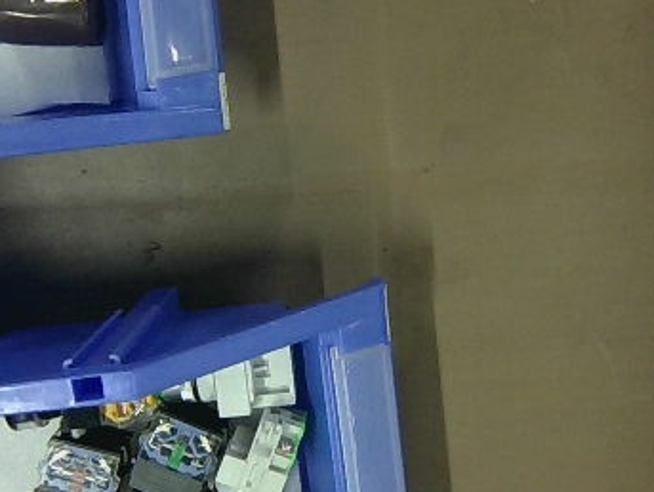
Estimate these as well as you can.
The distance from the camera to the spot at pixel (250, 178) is 0.439 meters.
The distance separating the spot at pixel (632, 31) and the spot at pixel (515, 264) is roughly 0.127 meters.
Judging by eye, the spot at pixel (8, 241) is 0.447 meters from the camera.
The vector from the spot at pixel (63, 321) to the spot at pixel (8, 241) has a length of 0.048 meters.
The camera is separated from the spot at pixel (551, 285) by 0.445 meters.
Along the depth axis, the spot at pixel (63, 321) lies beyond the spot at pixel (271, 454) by 0.062 meters.
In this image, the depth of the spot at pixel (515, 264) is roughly 0.444 meters.
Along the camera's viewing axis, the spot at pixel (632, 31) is 0.421 meters out.
